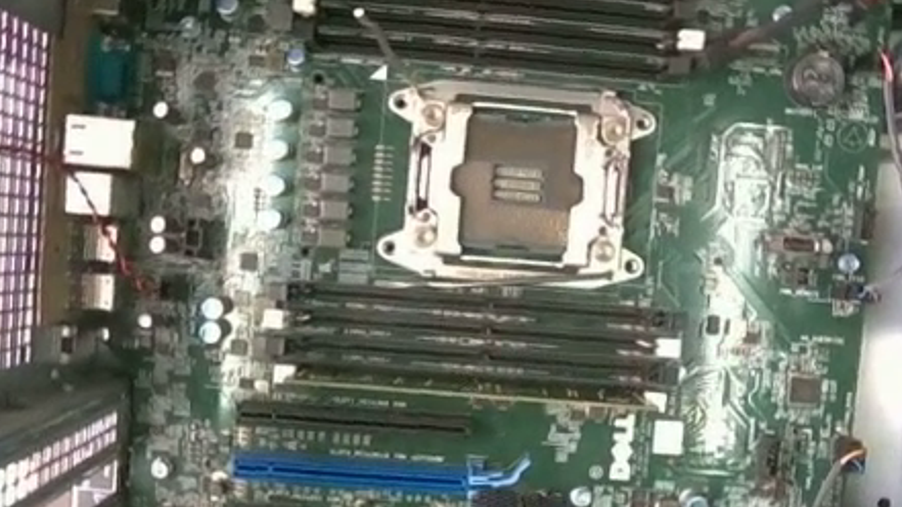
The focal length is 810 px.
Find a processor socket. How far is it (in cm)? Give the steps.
Pixel: (518, 170)
Endpoints: (408, 177), (624, 192)
Apparent size = sqrt((624 - 408)^2 + (192 - 177)^2) = 217 px
Real size ≈ 8.3 cm
Depth = focal length * real size / apparent size = 810 * 8.3 / 217 = 31.0 cm
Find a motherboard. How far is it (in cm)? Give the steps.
Pixel: (465, 232)
Endpoints: (136, 290), (859, 325)
Apparent size = sqrt((859 - 136)^2 + (325 - 290)^2) = 724 px
Real size ≈ 28.3 cm
Depth = focal length * real size / apparent size = 810 * 28.3 / 724 = 31.7 cm
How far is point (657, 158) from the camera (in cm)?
31.5
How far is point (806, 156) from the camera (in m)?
0.318
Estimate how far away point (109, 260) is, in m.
0.297
